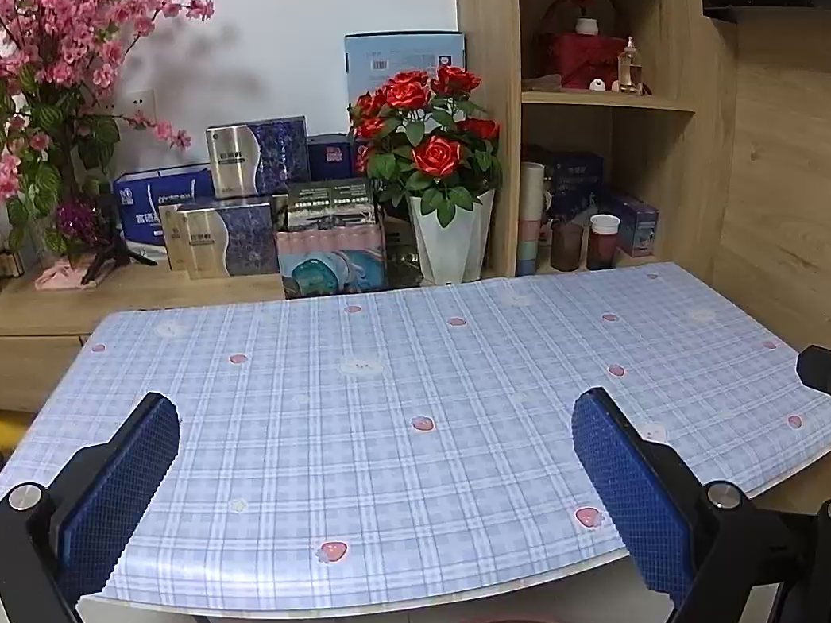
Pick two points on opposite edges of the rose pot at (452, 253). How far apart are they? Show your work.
Actual span ≈ 13.8 cm
Edge pixels: (417, 241), (487, 235)
Span in the image = √((487 - 417)² + (241 - 235)²) = 70 px
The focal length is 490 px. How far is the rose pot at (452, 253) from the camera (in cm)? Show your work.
Distance from the camera = focal length × actual span / span in the image = 490 × 13.8 / 70 = 96.6 cm
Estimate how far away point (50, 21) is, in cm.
73.8
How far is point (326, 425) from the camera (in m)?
0.578
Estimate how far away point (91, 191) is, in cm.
108.1
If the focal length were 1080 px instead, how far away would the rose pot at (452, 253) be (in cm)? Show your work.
Distance from the camera = focal length × actual span / span in the image = 1080 × 13.8 / 70 = 212.9 cm
